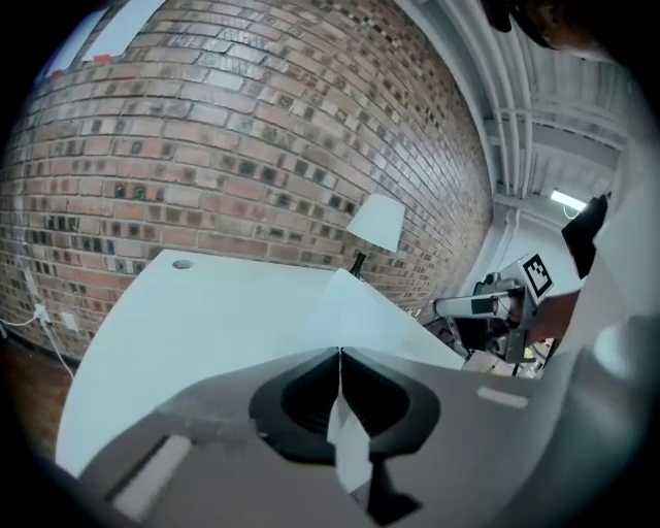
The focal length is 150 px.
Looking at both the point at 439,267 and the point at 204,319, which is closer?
the point at 204,319

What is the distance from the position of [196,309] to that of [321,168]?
1.811ft

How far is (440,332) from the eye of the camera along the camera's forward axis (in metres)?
2.052

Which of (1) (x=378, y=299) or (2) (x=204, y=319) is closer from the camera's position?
(2) (x=204, y=319)

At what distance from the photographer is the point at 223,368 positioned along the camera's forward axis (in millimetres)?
169

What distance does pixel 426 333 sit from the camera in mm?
462

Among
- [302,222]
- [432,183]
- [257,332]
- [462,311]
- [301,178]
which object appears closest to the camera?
[462,311]

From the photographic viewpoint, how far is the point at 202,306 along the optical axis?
0.247 meters

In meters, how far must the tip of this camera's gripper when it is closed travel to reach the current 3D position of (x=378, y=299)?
0.522

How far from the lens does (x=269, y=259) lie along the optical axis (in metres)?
0.555

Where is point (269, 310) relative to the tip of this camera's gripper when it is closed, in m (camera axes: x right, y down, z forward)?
(-0.153, 0.039, 0.214)

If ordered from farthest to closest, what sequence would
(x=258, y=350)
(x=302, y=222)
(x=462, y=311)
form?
1. (x=302, y=222)
2. (x=258, y=350)
3. (x=462, y=311)

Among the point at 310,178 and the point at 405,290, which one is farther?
the point at 405,290

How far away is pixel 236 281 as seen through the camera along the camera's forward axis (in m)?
0.372

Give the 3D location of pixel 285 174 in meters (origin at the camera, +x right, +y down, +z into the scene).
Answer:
(-0.164, -0.310, 0.450)

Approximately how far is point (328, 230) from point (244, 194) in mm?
337

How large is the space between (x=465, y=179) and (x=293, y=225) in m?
1.537

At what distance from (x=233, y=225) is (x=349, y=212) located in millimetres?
444

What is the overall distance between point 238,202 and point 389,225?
19.97 inches

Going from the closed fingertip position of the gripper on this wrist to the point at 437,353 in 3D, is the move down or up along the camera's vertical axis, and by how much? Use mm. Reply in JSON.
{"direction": "down", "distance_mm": 190}

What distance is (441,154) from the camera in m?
0.753

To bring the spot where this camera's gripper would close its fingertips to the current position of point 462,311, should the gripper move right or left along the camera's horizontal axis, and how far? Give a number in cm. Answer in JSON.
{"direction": "right", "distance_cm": 15.2}

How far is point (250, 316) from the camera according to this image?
286 millimetres

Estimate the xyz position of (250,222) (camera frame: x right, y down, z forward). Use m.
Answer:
(-0.280, -0.156, 0.464)

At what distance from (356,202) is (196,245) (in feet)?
2.030

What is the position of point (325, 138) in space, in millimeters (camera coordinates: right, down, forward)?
(-35, -457, 449)

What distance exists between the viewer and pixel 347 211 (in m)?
0.630
